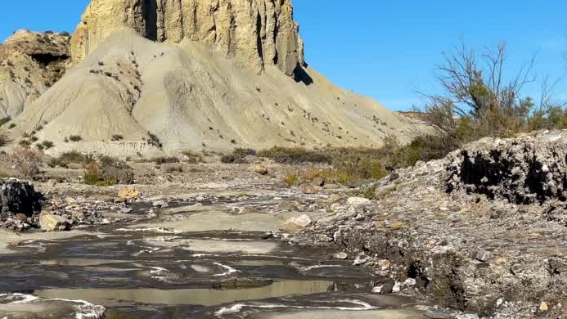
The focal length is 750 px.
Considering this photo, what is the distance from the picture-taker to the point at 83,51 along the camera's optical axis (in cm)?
6519

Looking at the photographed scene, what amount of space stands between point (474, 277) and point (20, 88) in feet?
208

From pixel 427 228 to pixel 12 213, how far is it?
1196 cm

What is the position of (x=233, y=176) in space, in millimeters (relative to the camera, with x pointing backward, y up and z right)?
(-38047, -850, -2550)

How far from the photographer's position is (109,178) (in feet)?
105

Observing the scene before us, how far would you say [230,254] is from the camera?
1396 cm

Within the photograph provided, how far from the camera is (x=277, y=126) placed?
6083 centimetres

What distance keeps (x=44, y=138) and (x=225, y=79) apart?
60.8 feet

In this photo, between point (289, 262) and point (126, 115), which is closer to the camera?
point (289, 262)

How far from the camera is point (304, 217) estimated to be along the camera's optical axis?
17989 mm

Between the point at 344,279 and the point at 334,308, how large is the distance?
8.44 feet

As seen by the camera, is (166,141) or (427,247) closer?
(427,247)

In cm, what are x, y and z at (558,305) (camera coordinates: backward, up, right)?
(-784, -147, 273)

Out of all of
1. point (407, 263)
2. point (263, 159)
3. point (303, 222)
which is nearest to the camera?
point (407, 263)

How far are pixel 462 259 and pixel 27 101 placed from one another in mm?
60805

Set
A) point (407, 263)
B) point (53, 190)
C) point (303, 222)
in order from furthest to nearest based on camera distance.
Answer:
point (53, 190), point (303, 222), point (407, 263)

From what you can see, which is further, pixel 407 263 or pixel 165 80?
pixel 165 80

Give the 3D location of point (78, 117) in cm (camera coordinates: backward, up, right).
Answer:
(-5185, 303, -1446)

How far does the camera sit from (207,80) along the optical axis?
61.2 metres

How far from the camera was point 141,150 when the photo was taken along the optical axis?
46045 mm

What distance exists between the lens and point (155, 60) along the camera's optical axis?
61329 mm

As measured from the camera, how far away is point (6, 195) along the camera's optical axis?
20355mm

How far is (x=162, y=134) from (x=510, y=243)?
44.1 metres
